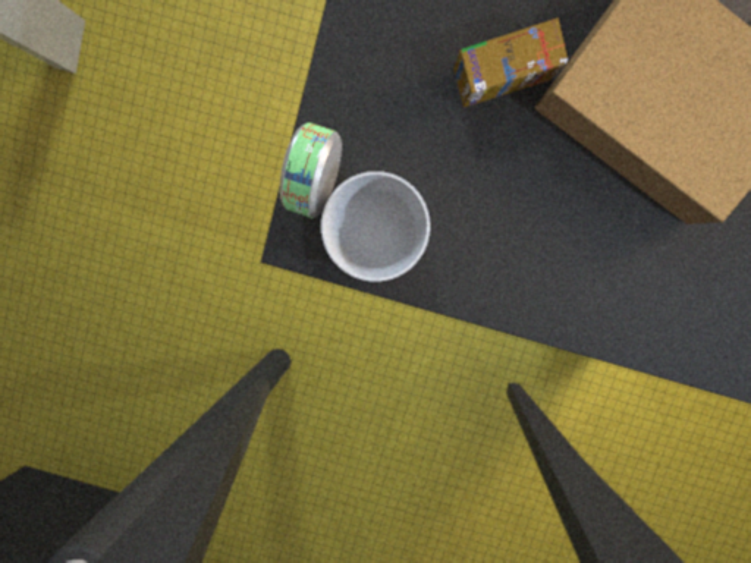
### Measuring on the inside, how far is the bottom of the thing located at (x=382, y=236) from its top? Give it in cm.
5.9

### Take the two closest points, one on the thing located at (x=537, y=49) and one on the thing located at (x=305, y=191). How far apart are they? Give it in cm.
13.4

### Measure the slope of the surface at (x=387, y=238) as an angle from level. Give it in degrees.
0

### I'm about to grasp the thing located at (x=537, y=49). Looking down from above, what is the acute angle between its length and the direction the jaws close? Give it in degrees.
17

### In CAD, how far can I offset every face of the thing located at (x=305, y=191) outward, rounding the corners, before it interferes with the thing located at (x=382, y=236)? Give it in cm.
0.9

